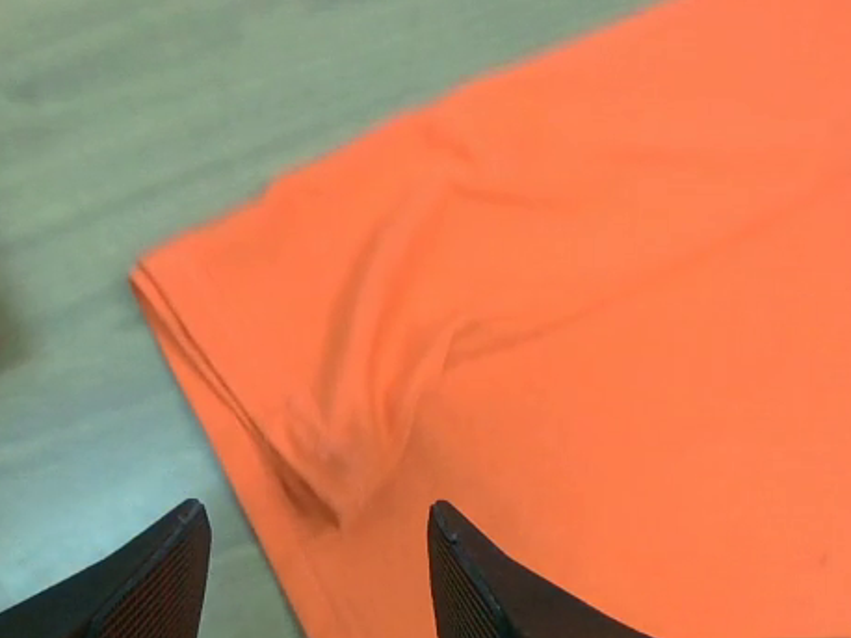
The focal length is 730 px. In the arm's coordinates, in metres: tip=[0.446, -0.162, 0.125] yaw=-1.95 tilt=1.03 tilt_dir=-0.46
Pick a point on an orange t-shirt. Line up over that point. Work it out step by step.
Orange t-shirt: at (606, 304)
Going straight down, the gripper lands at: (290, 524)
Error right in the picture ≈ 0.119 m
Error up in the picture ≈ 0.082 m
Picture right, in the arm's axes = (cos(yaw), sin(yaw)) = (cos(-1.95), sin(-1.95)) = (-0.370, -0.929)
Picture up, in the arm's axes = (-sin(yaw), cos(yaw)) = (0.929, -0.370)
Move = error right × picture right + error up × picture up = 0.119 × (-0.370, -0.929) + 0.082 × (0.929, -0.370) = (0.032, -0.141) m
Target = tip + move = (0.446, -0.162) + (0.032, -0.141) = (0.478, -0.303) m
Length of the move = √(0.032² + (-0.141)²) = 0.145 m
Already lined up (within 0.02 m)? 0.145 ≥ 0.02, so no
